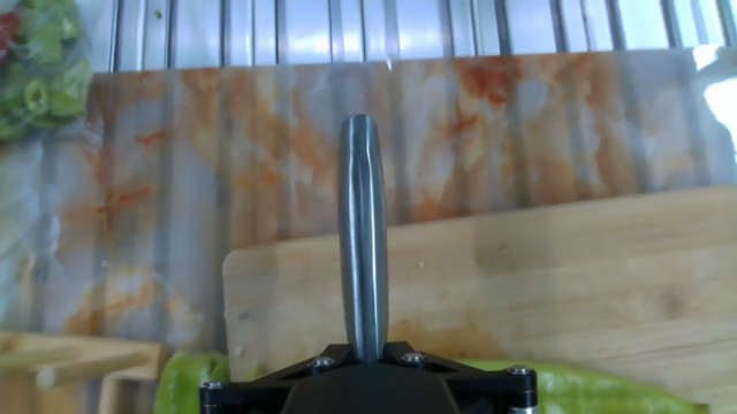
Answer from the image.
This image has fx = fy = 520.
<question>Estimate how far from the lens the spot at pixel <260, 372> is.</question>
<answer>312 mm</answer>
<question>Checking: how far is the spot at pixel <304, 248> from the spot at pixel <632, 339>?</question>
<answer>206 mm</answer>
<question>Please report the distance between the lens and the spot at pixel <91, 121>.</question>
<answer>365 mm</answer>
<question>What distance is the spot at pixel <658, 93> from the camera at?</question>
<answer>365 mm</answer>
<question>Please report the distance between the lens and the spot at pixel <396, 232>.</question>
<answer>330 mm</answer>
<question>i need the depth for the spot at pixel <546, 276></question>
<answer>321 mm</answer>
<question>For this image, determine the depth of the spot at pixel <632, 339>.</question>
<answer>312 mm</answer>
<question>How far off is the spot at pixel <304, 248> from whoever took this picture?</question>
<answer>328 mm</answer>
